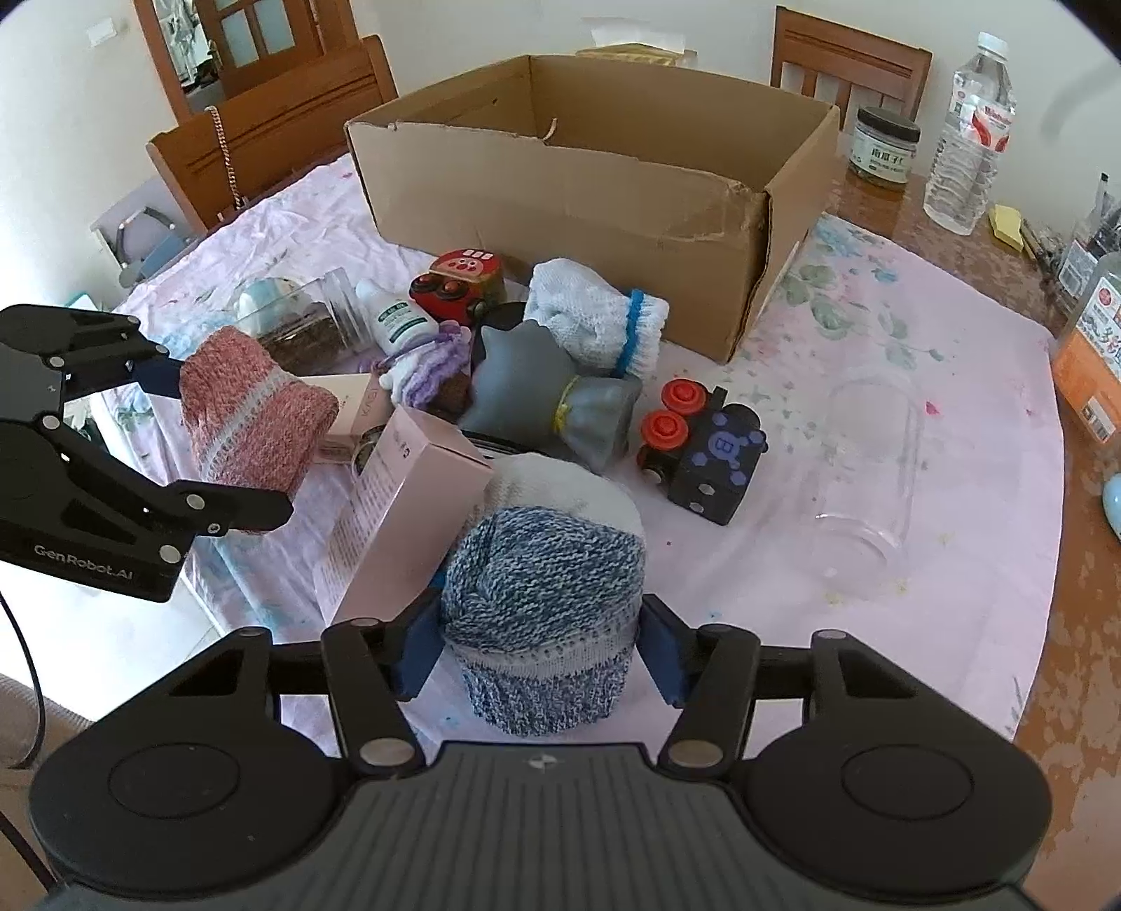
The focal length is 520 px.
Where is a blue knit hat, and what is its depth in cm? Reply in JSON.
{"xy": [543, 593], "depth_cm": 12.0}
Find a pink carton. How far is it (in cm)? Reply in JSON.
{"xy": [418, 488], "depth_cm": 16.1}
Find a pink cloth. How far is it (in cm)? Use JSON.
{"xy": [254, 422], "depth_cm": 18.0}
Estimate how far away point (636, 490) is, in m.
0.224
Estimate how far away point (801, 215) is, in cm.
24.3
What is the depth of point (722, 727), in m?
0.062
